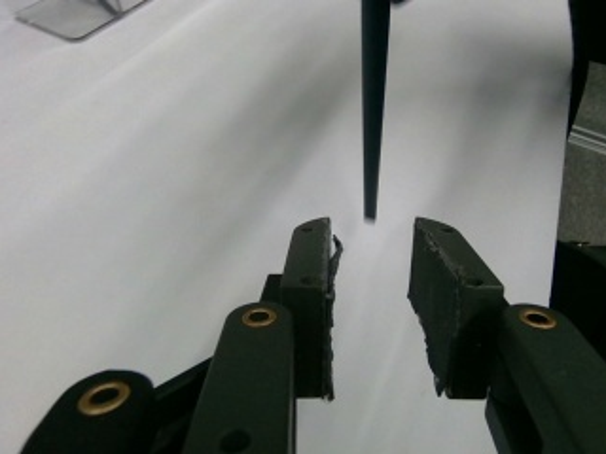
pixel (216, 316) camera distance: 178 millimeters
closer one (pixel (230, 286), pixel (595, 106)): pixel (230, 286)
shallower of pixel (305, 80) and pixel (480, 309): pixel (480, 309)
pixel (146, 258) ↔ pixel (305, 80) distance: 154 millimeters
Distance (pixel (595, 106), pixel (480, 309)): 1553 millimeters
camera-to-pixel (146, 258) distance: 194 millimeters
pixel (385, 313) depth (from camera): 180 millimeters
